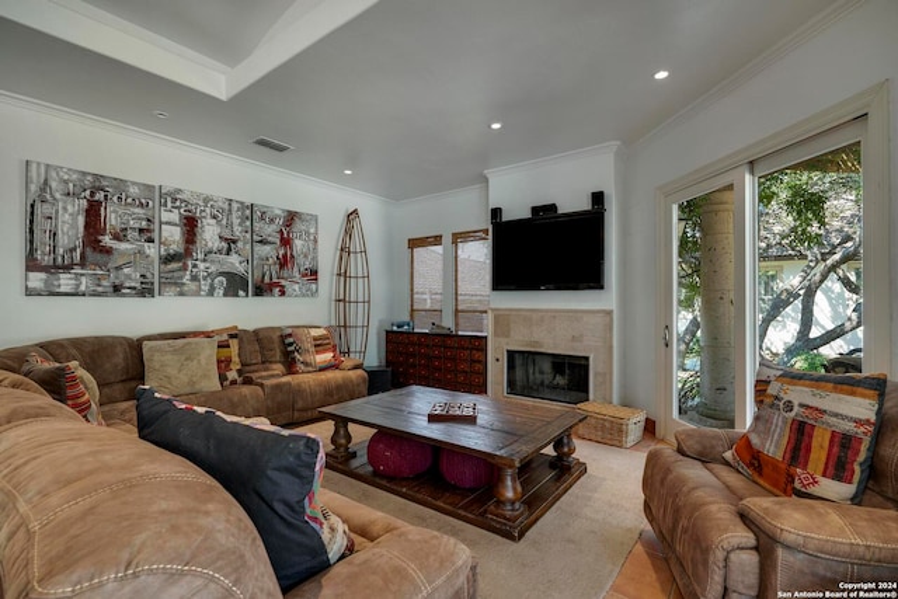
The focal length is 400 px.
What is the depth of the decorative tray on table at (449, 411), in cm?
256.6
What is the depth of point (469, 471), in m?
2.422
